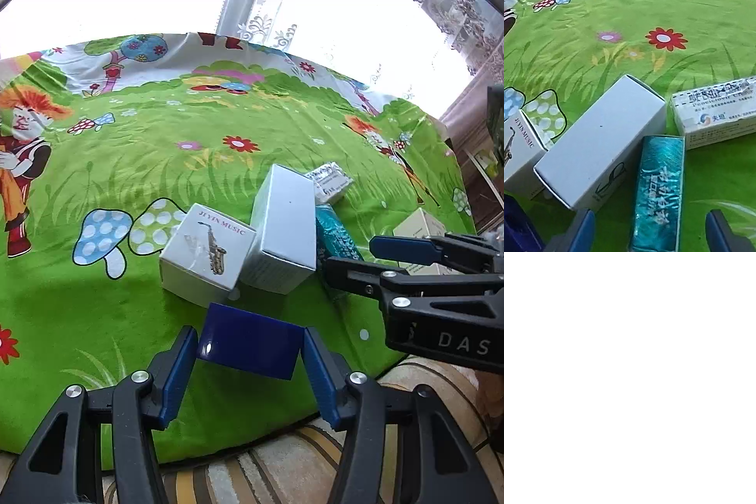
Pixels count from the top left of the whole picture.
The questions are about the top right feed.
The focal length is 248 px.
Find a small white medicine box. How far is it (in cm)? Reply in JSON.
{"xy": [725, 117], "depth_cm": 15.4}
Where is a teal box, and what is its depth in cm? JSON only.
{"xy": [659, 196], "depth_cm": 13.2}
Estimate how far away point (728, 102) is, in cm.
15.9
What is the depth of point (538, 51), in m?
0.236
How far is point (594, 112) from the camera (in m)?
0.145
